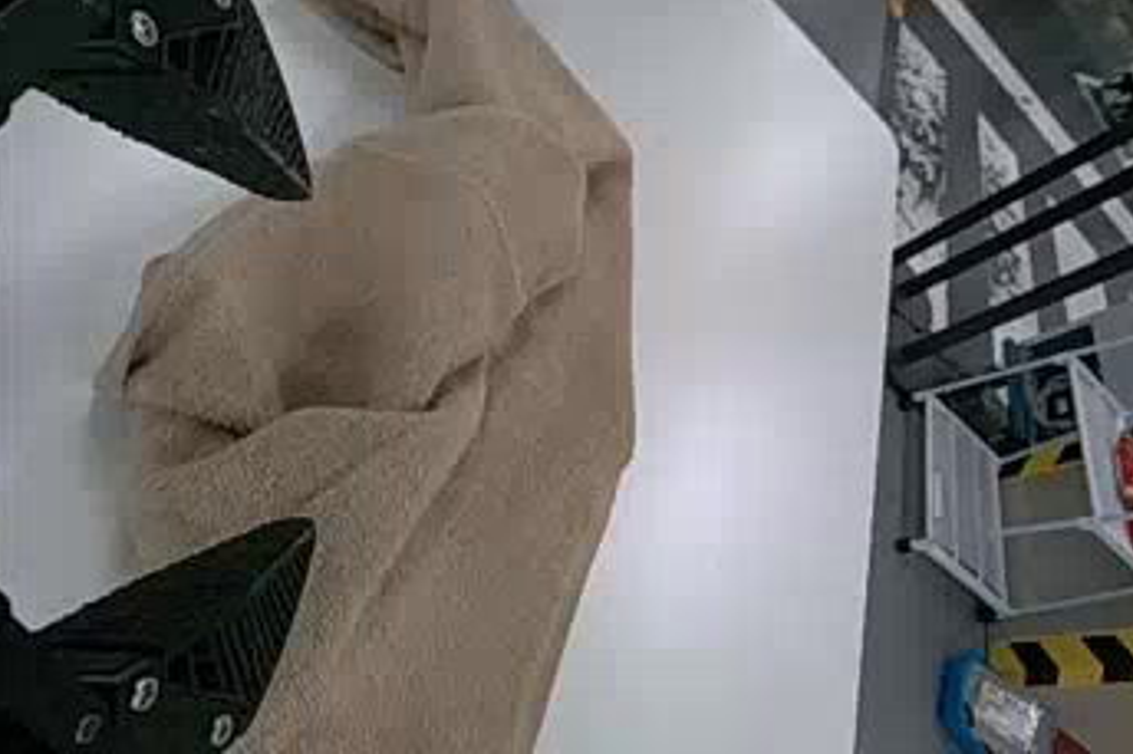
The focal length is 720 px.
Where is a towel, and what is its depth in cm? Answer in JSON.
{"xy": [403, 294], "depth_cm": 30.8}
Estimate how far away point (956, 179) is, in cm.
342.5
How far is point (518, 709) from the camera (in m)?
0.285
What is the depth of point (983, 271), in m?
3.058
